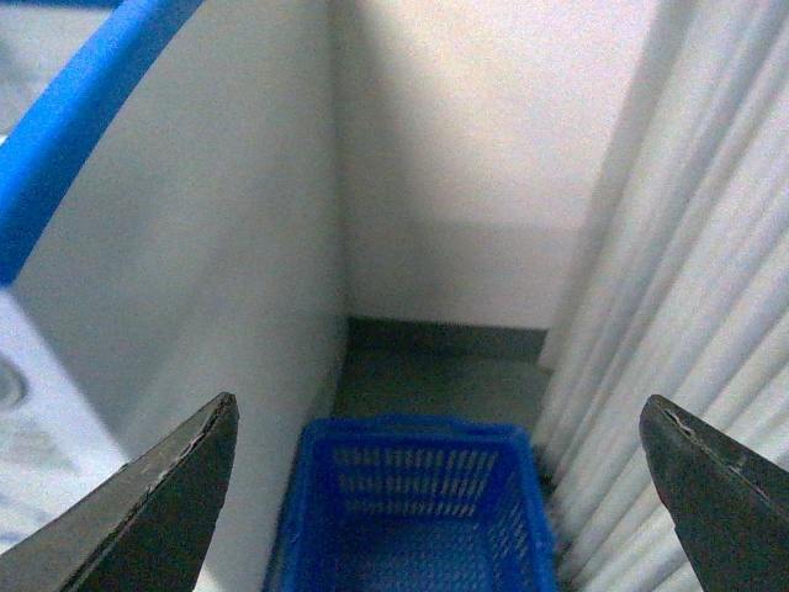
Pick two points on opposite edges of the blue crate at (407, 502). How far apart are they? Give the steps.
Real size ≈ 30.9 cm
Edges: (289, 503), (541, 503)
Apparent size = 541 - 289 = 252 px
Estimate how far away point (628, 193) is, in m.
0.598
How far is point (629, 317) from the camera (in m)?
0.592
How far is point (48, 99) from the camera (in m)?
0.219
